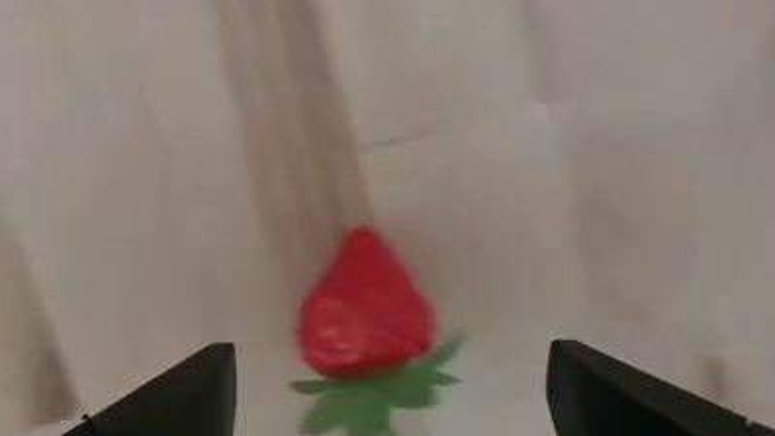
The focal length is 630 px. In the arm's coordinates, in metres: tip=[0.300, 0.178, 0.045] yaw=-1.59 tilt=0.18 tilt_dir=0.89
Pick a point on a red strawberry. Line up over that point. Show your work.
Red strawberry: at (368, 315)
Where the gripper would land: (398, 316)
Offset right in the image ≈ -0.006 m
Offset up in the image ≈ 0.000 m
Image right, in the arm's axes = (cos(yaw), sin(yaw)) = (cos(-1.59), sin(-1.59)) = (-0.019, -1.000)
Image up, in the arm's axes = (-sin(yaw), cos(yaw)) = (1.000, -0.019)
Move = offset right × image right + offset up × image up = -0.006 × (-0.019, -1.000) + 0.000 × (1.000, -0.019) = (0.000, 0.006) m
New position = tip + move = (0.300, 0.178) + (0.000, 0.006) = (0.300, 0.184) m
Length of the move = √(0.000² + 0.006²) = 0.006 m
Lined up already (within 0.02 m)? 0.006 < 0.02, so yes
